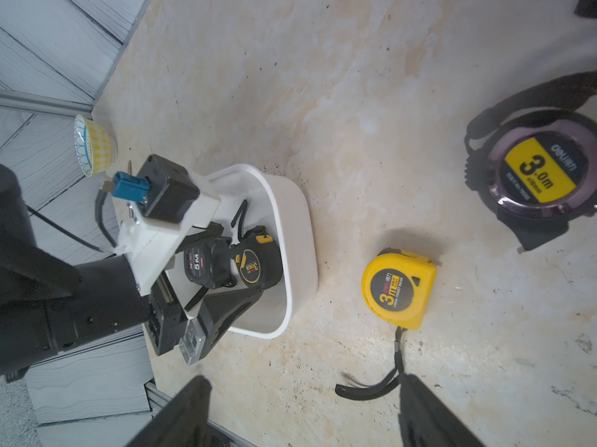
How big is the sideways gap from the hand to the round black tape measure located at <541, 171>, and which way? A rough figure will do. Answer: Probably 13 centimetres right.
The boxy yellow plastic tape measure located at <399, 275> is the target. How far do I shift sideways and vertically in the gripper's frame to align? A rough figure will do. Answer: Move the gripper 7 centimetres right and 3 centimetres down.
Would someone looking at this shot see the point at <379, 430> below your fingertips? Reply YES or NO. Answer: YES.
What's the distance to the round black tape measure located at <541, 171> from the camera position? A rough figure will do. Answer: Close to 14 centimetres.
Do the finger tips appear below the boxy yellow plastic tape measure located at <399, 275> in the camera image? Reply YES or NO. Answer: YES.
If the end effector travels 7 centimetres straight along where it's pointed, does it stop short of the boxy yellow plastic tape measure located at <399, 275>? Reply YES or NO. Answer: YES
